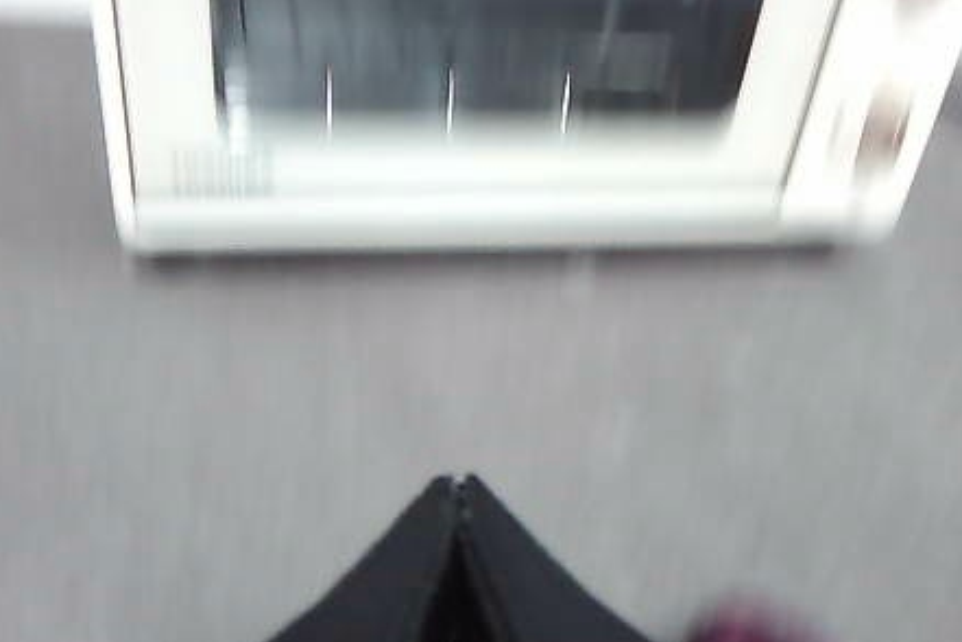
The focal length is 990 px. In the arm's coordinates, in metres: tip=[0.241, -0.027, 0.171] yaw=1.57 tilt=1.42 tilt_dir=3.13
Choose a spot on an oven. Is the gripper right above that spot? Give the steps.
Oven: pixel (494, 25)
Going straight down, the gripper lands: below the picture
Gap right in the picture ≈ 0.014 m
Gap up in the picture ≈ 0.307 m
Picture right, in the arm's axes = (cos(yaw), sin(yaw)) = (cos(1.57), sin(1.57)) = (0.001, 1.000)
Picture up, in the arm's axes = (-sin(yaw), cos(yaw)) = (-1.000, 0.001)
Move = gap right × picture right + gap up × picture up = 0.014 × (0.001, 1.000) + 0.307 × (-1.000, 0.001) = (-0.307, 0.014) m
New position = tip + move = (0.241, -0.027) + (-0.307, 0.014) = (-0.066, -0.013) m
Distance to move = √((-0.307)² + 0.014²) = 0.307 m
Lined up (within 0.02 m)? 0.307 ≥ 0.02, so no
